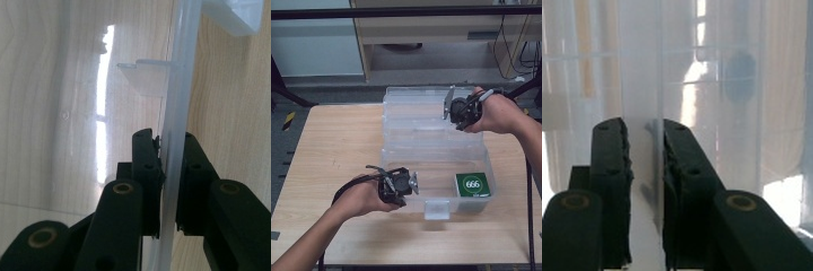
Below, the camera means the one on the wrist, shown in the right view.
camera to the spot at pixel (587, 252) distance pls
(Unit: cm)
5.8
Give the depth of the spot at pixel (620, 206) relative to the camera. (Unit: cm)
8.0
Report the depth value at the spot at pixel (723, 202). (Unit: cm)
7.7
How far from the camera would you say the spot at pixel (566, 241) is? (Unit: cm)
5.9
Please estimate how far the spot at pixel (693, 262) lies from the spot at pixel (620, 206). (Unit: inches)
0.9
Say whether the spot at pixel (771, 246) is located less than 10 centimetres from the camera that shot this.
Yep.
